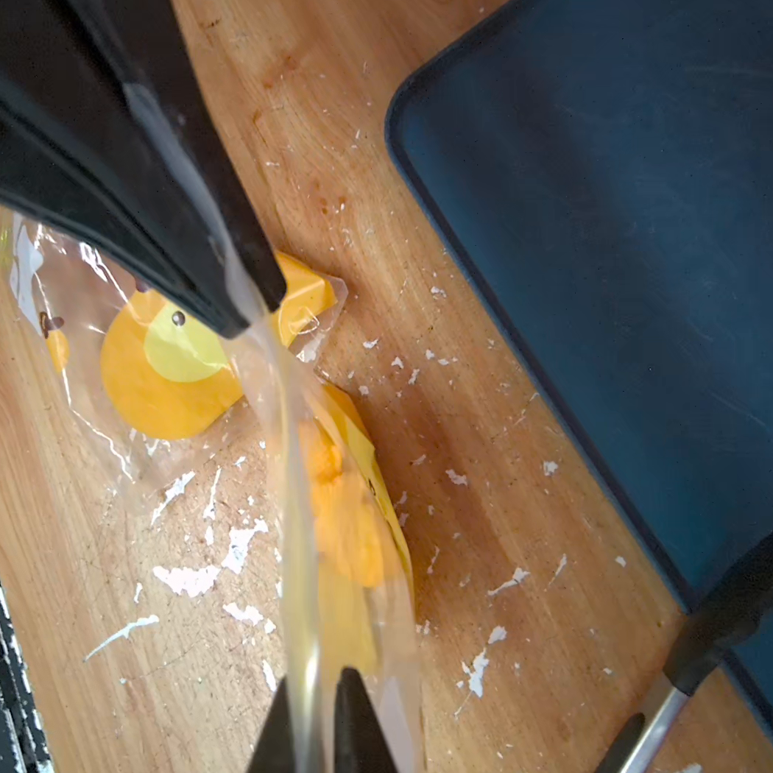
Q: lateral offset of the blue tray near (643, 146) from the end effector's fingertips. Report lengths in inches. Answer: right 6.4 inches
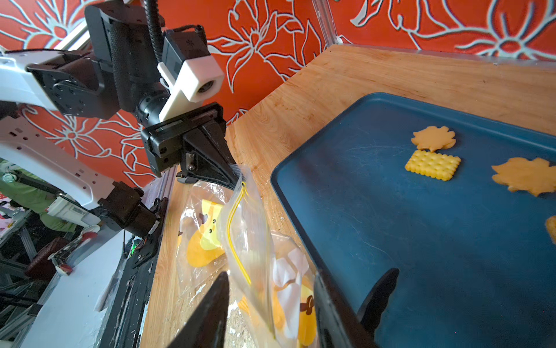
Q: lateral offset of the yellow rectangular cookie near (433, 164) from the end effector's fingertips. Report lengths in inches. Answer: right 7.8 inches
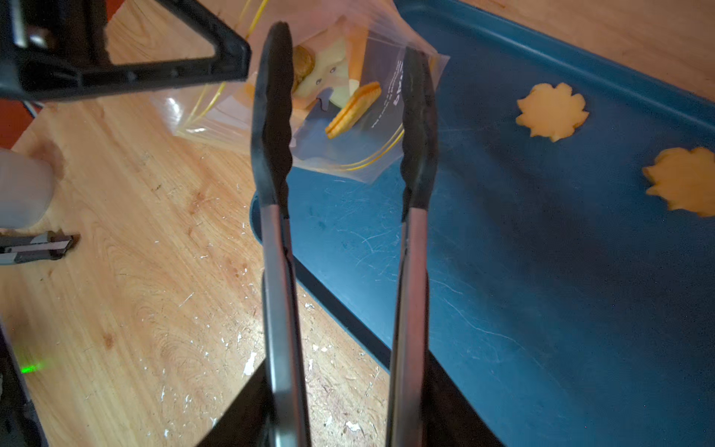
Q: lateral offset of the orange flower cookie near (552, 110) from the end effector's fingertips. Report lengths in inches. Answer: right 6.0 inches
